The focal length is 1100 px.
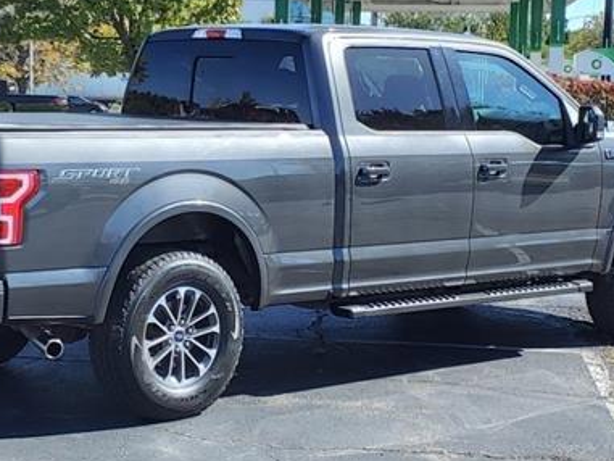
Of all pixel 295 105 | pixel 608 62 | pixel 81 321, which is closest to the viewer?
pixel 81 321

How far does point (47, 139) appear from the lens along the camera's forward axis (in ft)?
16.2

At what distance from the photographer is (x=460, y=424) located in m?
5.82

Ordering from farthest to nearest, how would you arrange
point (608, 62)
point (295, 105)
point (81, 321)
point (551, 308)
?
point (608, 62) > point (551, 308) > point (295, 105) > point (81, 321)

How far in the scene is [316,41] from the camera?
624 cm

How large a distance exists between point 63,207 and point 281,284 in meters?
1.41

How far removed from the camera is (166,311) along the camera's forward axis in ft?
18.2

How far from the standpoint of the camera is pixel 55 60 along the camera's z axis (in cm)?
4822

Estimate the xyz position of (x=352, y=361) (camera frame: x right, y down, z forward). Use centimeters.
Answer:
(29, 84, 714)

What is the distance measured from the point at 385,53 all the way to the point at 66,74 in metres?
46.9

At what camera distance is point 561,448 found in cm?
547

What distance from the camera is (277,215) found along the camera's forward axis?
5.85 m

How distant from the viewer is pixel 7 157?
188 inches

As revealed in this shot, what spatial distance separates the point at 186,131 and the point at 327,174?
0.87 meters

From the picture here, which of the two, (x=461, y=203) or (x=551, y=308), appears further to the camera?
(x=551, y=308)

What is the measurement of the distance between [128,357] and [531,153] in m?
3.00

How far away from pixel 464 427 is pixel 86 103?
22.8 metres

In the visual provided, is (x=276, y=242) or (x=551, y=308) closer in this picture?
(x=276, y=242)

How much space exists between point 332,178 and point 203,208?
85cm

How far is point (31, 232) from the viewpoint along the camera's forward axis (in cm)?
490

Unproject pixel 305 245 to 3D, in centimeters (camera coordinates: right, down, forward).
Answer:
(-1, 8, 600)

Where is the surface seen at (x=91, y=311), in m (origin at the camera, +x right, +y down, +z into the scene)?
(-1.02, 0.39, 5.19)

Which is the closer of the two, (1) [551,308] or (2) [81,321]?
(2) [81,321]
